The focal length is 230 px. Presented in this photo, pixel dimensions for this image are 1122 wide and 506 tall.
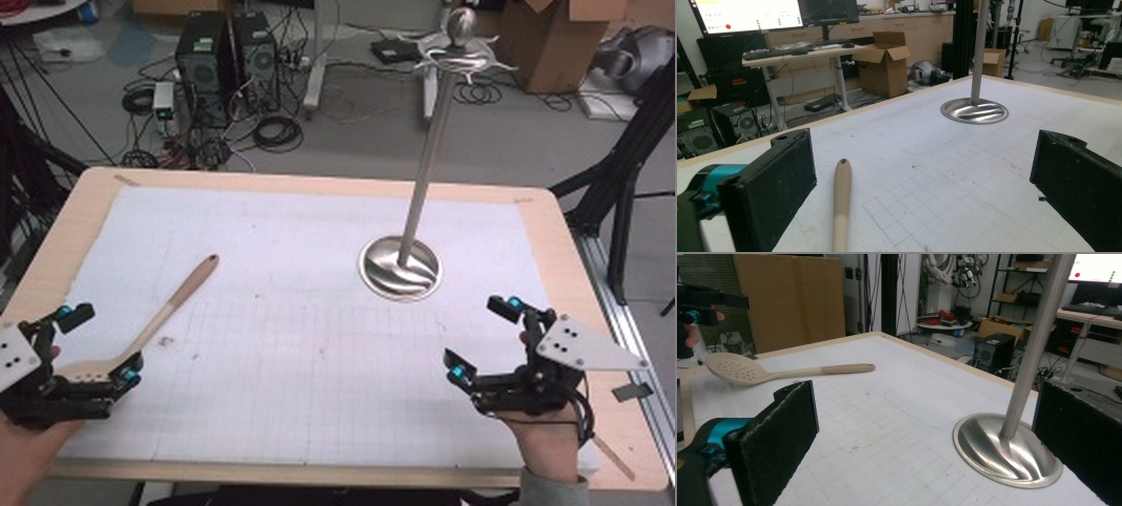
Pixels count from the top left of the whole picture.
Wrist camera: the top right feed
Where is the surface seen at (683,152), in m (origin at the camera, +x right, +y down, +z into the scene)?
(-1.198, 0.148, 1.256)

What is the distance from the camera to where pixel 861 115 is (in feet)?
1.753

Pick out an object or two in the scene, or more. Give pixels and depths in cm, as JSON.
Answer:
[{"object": "handle", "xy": [841, 209], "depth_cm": 26.4}]

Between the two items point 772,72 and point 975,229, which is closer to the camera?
point 975,229

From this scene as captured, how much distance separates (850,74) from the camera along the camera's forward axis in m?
2.730

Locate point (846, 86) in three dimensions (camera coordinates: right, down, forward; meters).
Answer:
(-0.643, -0.476, 2.755)

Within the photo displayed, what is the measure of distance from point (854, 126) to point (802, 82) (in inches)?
66.49

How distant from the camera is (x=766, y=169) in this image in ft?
0.208

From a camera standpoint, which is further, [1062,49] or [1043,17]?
[1043,17]

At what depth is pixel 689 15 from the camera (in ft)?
7.563

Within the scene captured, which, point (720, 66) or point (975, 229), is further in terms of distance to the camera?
point (720, 66)

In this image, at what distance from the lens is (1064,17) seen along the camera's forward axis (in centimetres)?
380.5

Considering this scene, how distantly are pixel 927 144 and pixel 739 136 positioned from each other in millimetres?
1566

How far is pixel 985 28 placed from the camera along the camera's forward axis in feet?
1.455

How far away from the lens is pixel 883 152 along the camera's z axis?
0.385 meters

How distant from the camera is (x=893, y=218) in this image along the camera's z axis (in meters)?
0.261

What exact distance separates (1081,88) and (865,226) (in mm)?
3012

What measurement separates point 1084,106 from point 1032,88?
15.2 cm
